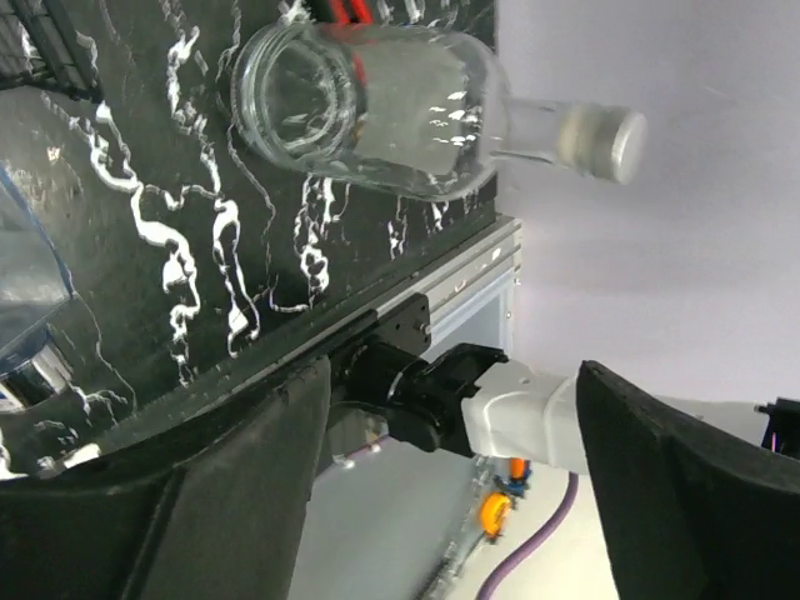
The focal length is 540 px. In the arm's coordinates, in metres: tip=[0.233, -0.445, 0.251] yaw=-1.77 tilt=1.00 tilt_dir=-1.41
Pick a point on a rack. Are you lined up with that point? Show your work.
Rack: at (6, 38)
Spot straight below the gripper: (43, 188)
Gap right in the image ≈ 0.011 m (as if seen from straight overhead; perspective puts the point's pixel left of the landing spot)
Gap up in the image ≈ 0.066 m
Image right, in the arm's axes = (cos(yaw), sin(yaw)) = (cos(-1.77), sin(-1.77)) = (-0.198, -0.980)
Image up, in the arm's axes = (-sin(yaw), cos(yaw)) = (0.980, -0.198)
Move = gap right × image right + gap up × image up = 0.011 × (-0.198, -0.980) + 0.066 × (0.980, -0.198) = (0.063, -0.024) m
Target = tip + move = (0.233, -0.445) + (0.063, -0.024) = (0.296, -0.469) m
Distance to move = √(0.063² + (-0.024)²) = 0.067 m
Lined up (within 0.02 m)? 0.067 ≥ 0.02, so no
